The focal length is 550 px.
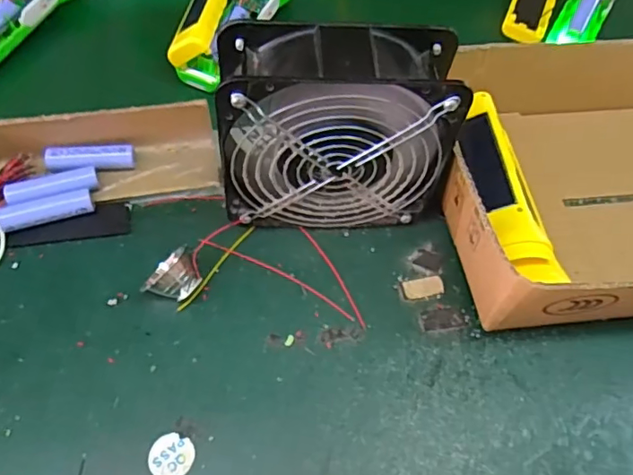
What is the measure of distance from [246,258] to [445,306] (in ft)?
0.50

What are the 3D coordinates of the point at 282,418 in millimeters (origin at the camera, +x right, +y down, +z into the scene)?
(-22, 117, 354)

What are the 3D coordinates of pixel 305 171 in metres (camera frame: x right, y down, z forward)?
(-0.007, -0.043, 0.361)

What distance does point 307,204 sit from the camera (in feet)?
1.29

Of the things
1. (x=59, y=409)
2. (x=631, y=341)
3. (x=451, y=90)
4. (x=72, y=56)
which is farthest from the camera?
(x=72, y=56)

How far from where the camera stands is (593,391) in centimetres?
37.6

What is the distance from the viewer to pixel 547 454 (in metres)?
0.35

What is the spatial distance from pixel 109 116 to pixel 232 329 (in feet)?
0.61

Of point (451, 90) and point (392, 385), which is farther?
point (392, 385)

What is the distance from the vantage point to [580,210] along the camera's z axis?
443mm

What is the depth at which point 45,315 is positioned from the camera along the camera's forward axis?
37.9 centimetres

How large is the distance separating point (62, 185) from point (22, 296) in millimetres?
86

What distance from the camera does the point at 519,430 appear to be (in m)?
0.36

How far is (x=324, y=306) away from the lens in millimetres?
395

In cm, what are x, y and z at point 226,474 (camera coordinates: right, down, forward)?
(-5.5, 14.6, 33.6)

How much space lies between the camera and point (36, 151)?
42.8 cm

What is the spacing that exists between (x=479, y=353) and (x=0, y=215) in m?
0.36

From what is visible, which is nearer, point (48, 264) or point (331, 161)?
point (331, 161)

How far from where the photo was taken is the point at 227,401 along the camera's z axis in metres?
0.36

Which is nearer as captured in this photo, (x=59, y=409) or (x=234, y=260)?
(x=59, y=409)

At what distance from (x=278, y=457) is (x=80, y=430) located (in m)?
0.12

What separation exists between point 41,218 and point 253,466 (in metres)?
0.24

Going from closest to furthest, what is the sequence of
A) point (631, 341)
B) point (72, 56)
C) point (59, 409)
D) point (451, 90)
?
1. point (451, 90)
2. point (59, 409)
3. point (631, 341)
4. point (72, 56)
